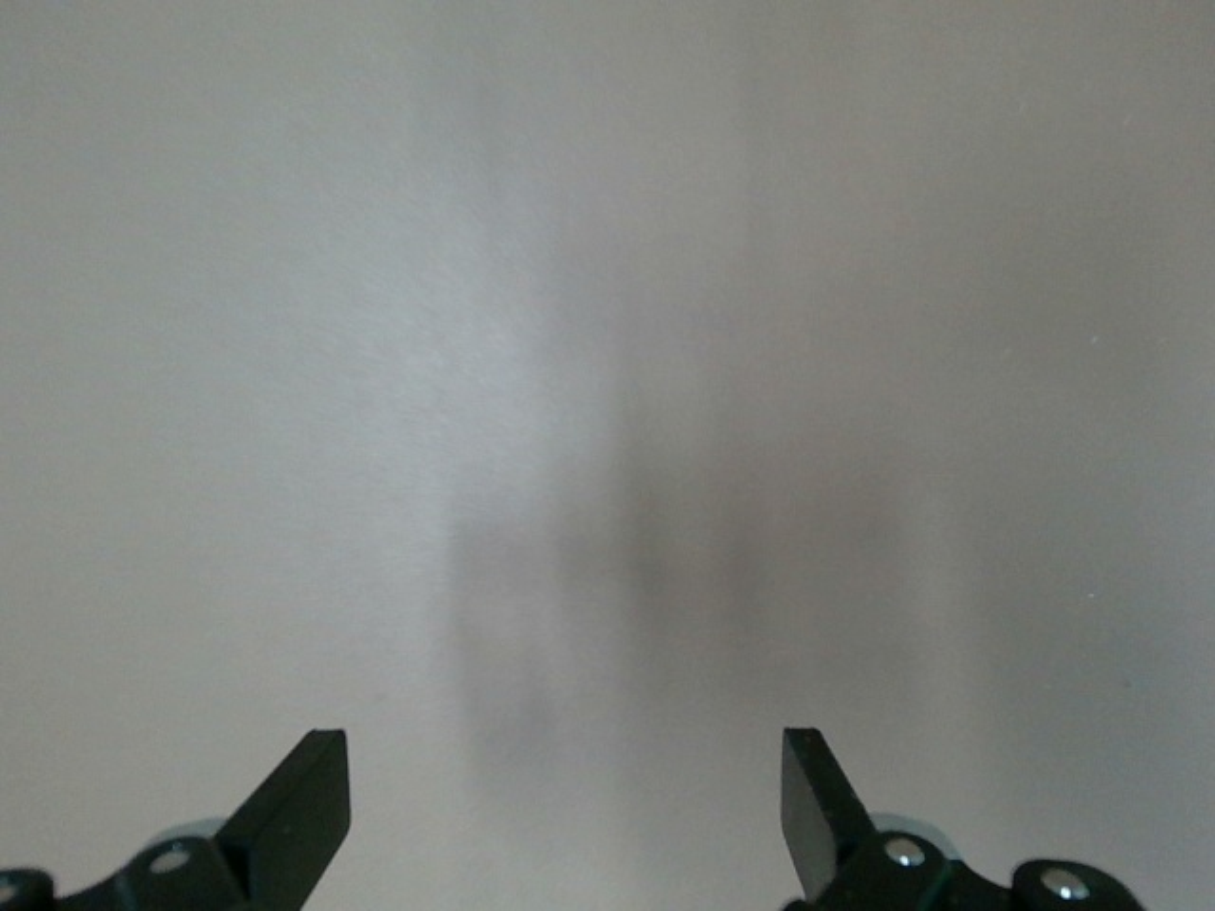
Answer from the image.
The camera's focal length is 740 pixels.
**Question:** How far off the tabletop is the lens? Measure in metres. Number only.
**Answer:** 0.280

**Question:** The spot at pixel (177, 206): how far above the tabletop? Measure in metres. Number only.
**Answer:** 0.000

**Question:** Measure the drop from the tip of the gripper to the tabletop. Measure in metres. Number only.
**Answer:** 0.118

